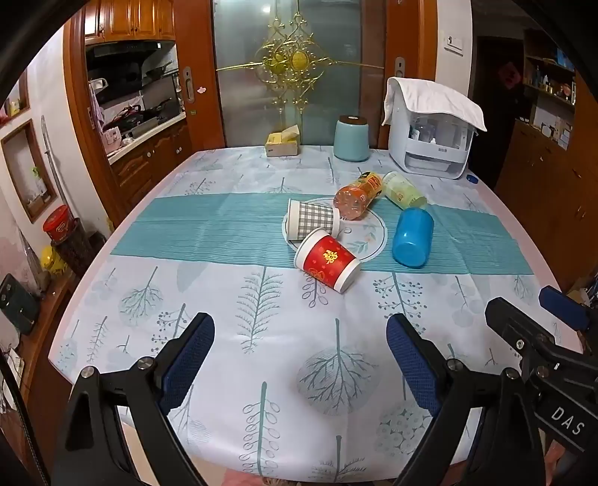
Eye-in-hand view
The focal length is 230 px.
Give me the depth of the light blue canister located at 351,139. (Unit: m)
0.612 m
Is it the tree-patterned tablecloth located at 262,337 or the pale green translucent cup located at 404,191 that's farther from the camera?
the pale green translucent cup
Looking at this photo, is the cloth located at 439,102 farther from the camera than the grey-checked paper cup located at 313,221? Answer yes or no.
yes
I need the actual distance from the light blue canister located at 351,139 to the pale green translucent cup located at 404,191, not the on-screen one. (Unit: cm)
27.6 cm
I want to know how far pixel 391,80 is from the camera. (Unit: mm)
487 mm
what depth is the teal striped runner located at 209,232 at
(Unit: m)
0.431 m
